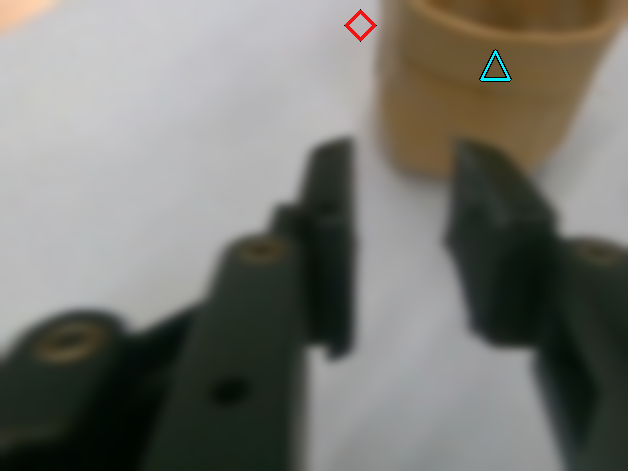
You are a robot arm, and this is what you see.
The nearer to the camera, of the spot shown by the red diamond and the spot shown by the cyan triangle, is the spot shown by the cyan triangle.
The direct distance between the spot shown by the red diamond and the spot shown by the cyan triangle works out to 11.2 cm.
